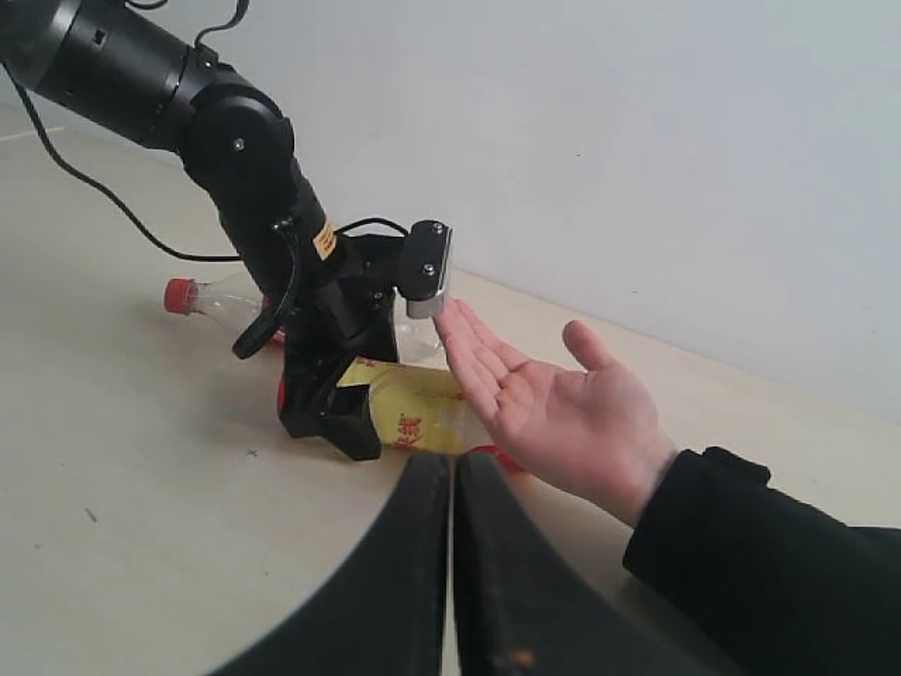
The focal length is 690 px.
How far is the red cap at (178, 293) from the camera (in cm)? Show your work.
Actual size ≈ 3.1 cm
Endpoints: (176, 313), (181, 278)
Size in pixels = √((181 - 176)² + (313 - 278)²) = 35 px
Depth = focal length · actual size / size in pixels = 690 · 3.1 / 35 = 61.1 cm
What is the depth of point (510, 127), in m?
0.716
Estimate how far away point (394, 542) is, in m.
0.086
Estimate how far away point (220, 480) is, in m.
0.467
